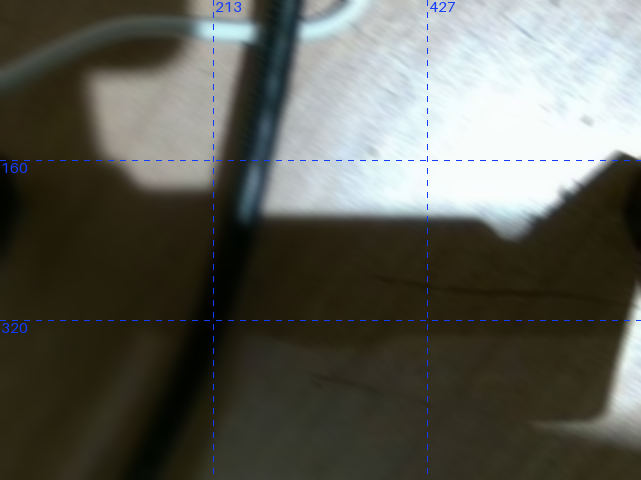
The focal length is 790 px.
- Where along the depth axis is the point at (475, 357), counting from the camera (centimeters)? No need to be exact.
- 14 cm
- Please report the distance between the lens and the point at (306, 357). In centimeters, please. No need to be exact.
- 14 cm
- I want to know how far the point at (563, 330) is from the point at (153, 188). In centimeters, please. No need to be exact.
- 8 cm
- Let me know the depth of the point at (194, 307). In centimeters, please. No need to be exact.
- 13 cm
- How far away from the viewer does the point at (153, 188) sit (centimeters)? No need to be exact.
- 13 cm
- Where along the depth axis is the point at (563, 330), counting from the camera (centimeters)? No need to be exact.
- 14 cm
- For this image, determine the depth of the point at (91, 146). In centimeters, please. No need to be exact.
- 13 cm
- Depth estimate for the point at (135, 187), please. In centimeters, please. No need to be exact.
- 13 cm
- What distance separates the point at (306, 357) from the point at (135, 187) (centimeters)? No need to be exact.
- 4 cm
